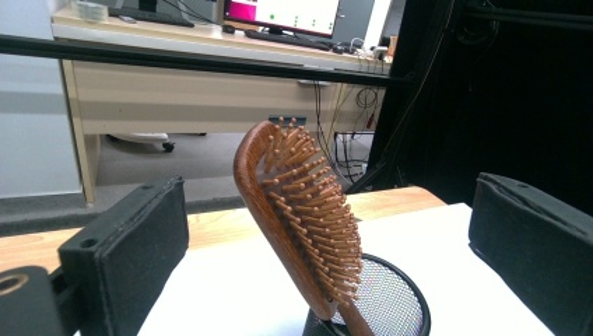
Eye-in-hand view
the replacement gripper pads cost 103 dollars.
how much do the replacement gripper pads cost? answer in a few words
103 dollars
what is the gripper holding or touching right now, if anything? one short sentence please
the gripper isn't holding anything, its jaws are open.
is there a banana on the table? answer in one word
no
Order the cup seen at (399, 308) and the hairbrush seen at (301, 231) by distance to the camera: which is closest?
The hairbrush
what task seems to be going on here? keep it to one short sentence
the gripper seems to be lining up to grab the hairbrush from the mesh holder.
